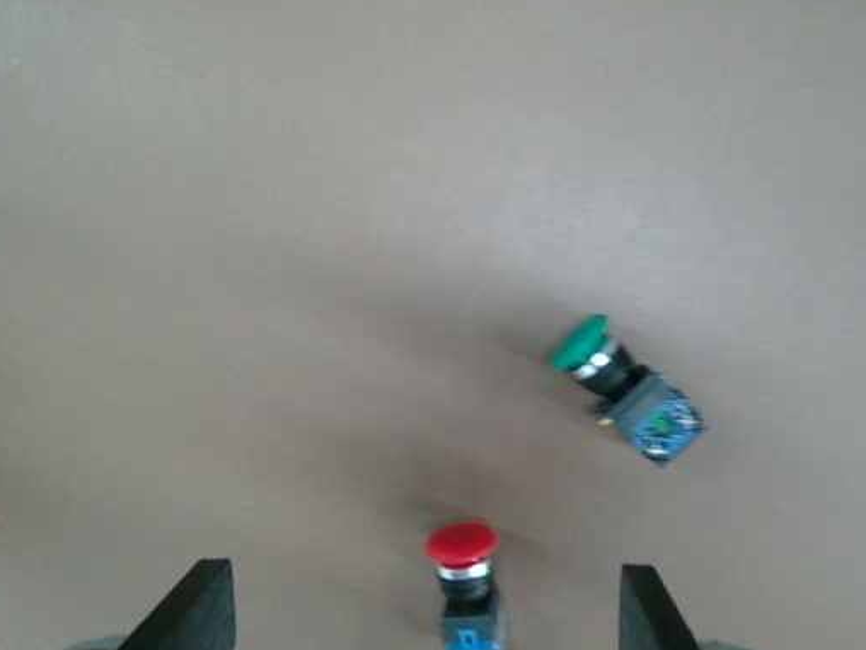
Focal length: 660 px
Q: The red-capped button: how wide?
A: About 3.7 cm.
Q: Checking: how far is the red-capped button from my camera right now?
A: About 35.0 cm.
